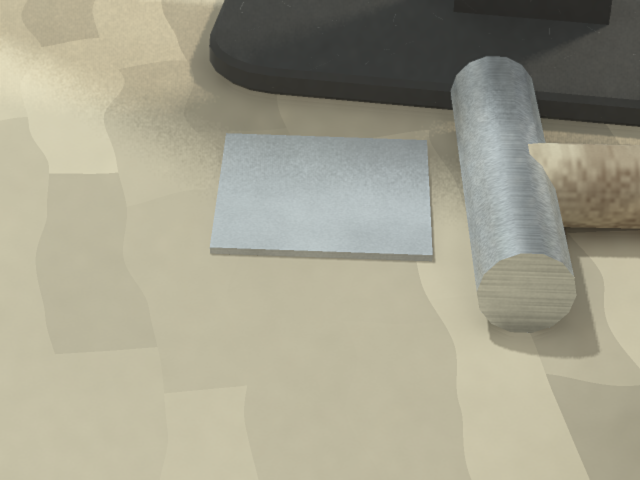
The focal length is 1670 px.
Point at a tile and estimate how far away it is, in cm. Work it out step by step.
Pixel: (323, 198)
Edges: (217, 193), (429, 200)
Apparent span = sqrt((429 - 217)^2 + (200 - 193)^2) = 212 px
True span: about 6.4 cm
Distance = focal length * true span / apparent span = 1670 * 6.4 / 212 = 50.4 cm
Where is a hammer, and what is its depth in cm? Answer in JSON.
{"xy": [530, 195], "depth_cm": 46.7}
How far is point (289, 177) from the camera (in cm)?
51.7
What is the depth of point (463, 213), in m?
0.507
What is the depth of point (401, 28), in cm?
58.4
